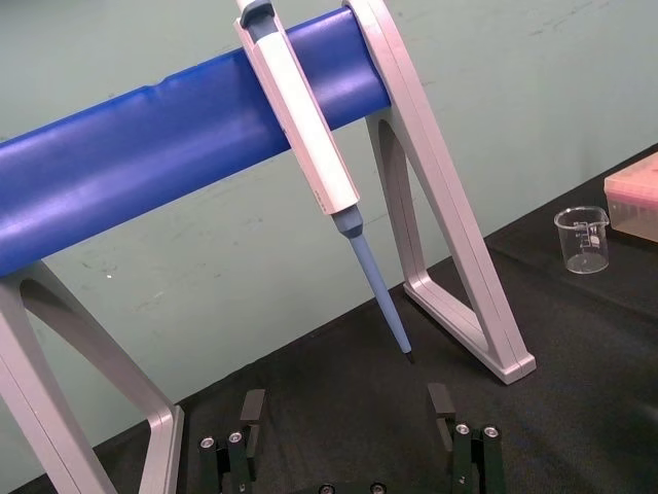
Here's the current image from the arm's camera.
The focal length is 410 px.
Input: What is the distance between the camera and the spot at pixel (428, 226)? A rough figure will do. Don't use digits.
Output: seventy-seven centimetres
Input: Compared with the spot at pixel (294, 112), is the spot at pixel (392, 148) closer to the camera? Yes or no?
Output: no
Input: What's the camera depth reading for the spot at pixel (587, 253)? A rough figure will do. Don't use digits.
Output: thirty-two centimetres
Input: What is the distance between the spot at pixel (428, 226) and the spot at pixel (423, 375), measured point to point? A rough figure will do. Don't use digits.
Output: forty-nine centimetres
